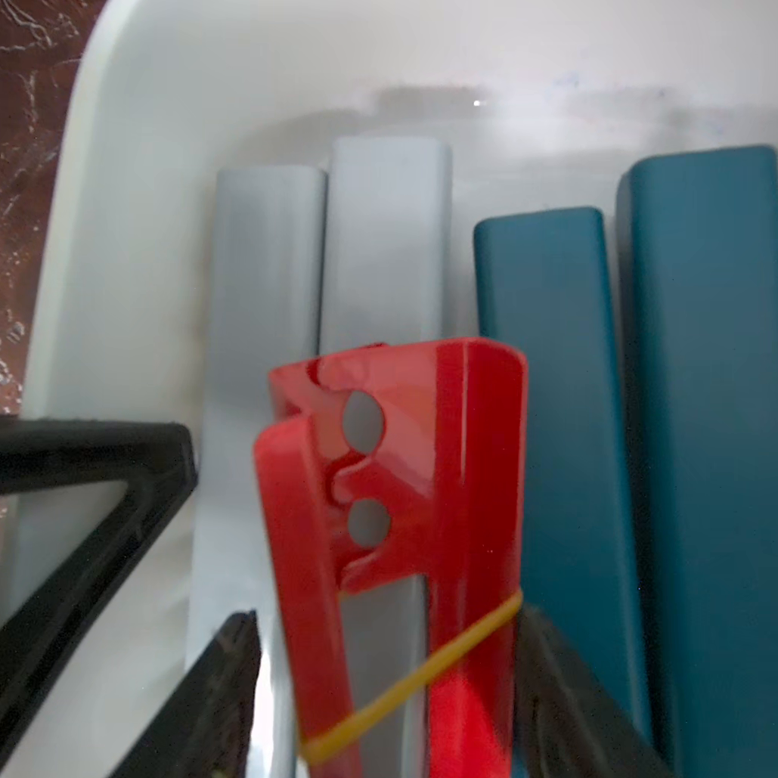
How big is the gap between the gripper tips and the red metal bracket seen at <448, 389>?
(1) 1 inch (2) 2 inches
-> (2)
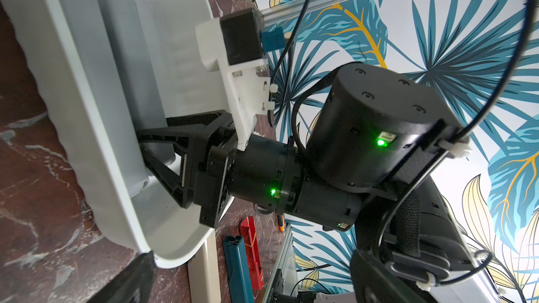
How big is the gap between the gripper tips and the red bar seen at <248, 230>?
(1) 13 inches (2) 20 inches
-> (1)
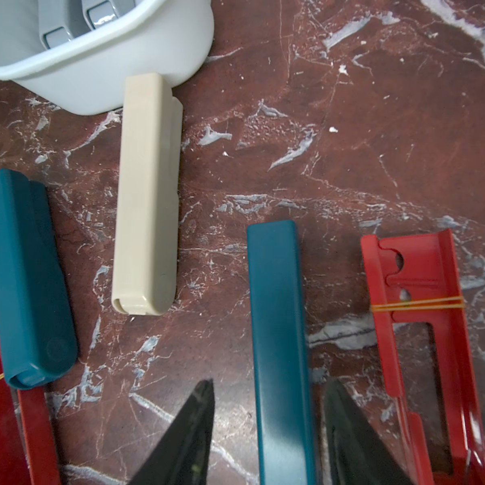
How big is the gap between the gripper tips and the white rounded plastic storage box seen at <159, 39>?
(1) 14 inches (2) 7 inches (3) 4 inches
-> (2)
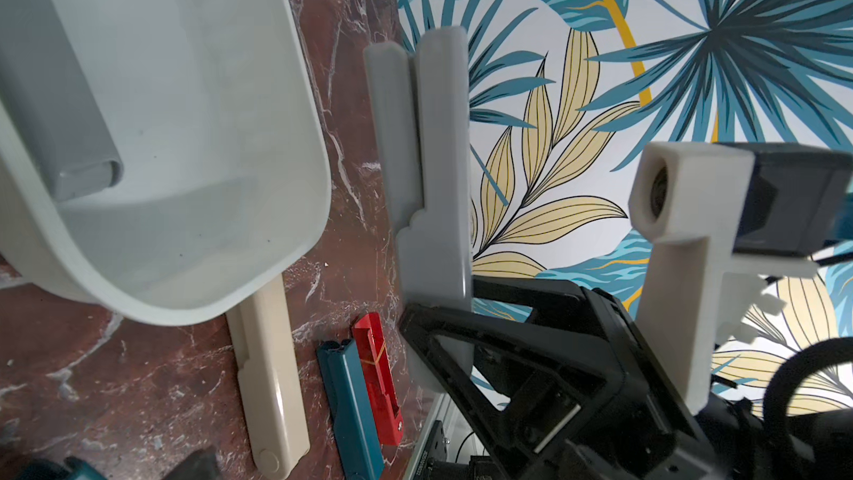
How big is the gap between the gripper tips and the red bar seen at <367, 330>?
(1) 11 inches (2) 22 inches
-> (1)
